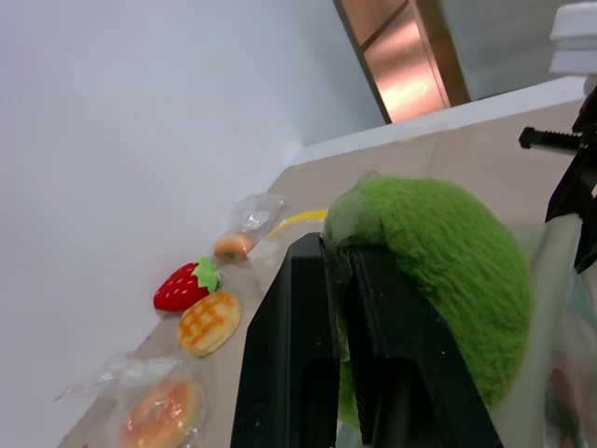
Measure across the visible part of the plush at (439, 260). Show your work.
True size ≈ 4.9 cm
Endpoints: (359, 182), (525, 344)
Size in pixels = √((525 - 359)² + (344 - 182)²) = 232 px
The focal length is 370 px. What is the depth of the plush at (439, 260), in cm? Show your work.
Distance from the camera = focal length · true size / size in pixels = 370 · 4.9 / 232 = 7.8 cm
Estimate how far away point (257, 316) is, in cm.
6.8
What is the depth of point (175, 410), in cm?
38.9
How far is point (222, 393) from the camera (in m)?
0.414
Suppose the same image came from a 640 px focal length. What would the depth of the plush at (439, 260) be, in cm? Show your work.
Distance from the camera = focal length · true size / size in pixels = 640 · 4.9 / 232 = 13.5 cm
